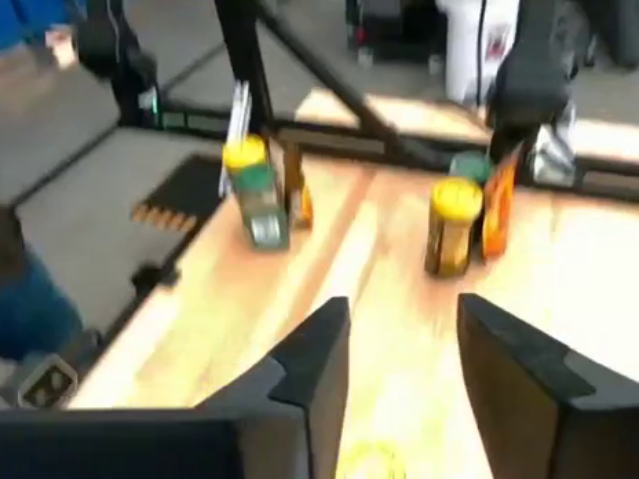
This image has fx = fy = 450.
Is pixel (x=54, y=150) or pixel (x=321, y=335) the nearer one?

pixel (x=321, y=335)

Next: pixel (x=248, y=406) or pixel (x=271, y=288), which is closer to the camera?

pixel (x=248, y=406)

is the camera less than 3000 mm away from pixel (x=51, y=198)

Yes

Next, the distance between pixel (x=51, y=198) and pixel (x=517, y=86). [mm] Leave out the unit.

2233

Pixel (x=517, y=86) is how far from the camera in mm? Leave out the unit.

461

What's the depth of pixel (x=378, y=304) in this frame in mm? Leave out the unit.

472

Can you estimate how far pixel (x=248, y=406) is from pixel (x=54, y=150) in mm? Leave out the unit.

2823

